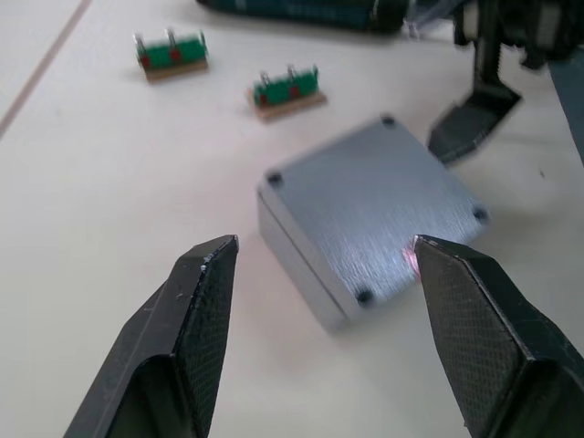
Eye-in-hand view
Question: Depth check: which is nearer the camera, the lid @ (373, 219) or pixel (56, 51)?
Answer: The lid @ (373, 219) is nearer.

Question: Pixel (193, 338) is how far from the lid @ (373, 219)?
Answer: Approximately 10.5 centimetres.

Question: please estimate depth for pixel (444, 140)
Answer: I'd say 19.0 centimetres.

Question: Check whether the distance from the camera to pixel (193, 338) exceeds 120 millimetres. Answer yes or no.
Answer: no

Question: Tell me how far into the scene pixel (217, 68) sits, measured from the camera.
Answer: About 27.1 centimetres.

